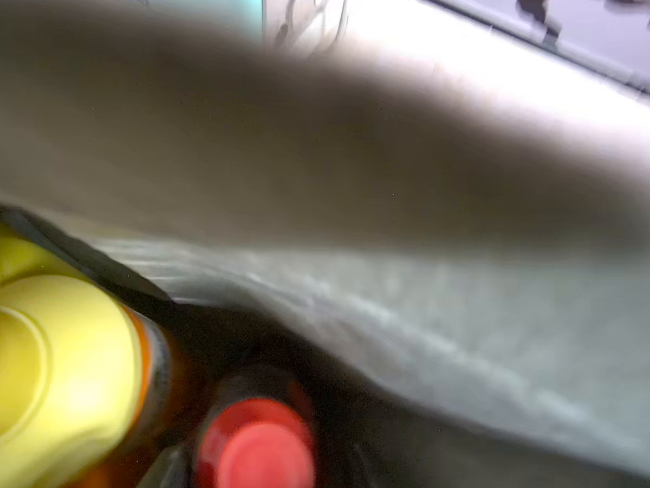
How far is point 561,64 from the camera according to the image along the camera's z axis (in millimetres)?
467

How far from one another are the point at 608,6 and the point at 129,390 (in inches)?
23.41

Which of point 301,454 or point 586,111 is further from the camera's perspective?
point 586,111

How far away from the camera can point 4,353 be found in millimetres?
55

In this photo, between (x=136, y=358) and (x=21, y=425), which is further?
(x=136, y=358)

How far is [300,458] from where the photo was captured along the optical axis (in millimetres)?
78

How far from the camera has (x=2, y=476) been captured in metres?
0.07

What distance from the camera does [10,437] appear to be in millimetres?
64

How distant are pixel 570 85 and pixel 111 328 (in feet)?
1.69

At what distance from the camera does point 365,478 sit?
0.08 m

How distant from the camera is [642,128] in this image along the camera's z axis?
453mm

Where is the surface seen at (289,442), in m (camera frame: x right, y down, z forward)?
(-0.008, 0.041, 0.078)

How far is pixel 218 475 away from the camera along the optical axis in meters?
0.07

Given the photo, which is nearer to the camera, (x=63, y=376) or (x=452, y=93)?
(x=63, y=376)

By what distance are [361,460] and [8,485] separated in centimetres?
8.1

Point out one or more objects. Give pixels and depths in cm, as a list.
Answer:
- red-capped bottle [257, 468]: 7.4 cm

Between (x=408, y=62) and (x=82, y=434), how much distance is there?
1.407 feet

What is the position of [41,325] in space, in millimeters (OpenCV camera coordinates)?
(-62, 17, 69)
